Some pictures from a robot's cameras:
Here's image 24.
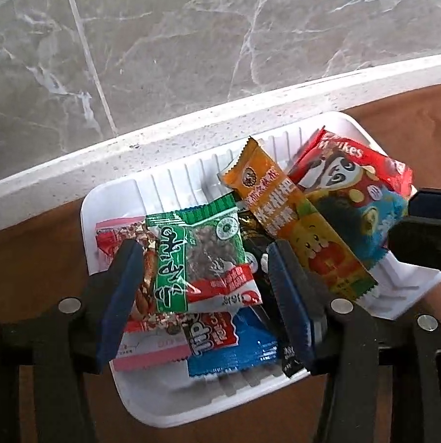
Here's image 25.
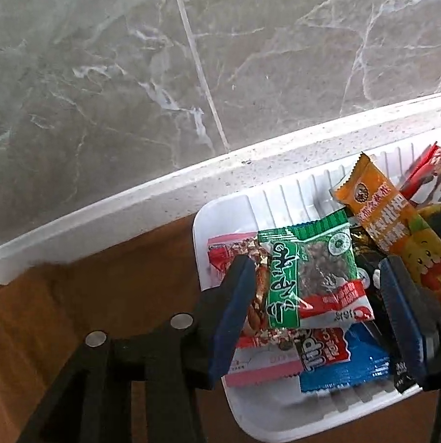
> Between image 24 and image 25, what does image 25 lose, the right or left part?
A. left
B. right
B. right
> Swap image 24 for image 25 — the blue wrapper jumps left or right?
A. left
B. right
B. right
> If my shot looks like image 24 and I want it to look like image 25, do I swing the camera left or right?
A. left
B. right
A. left
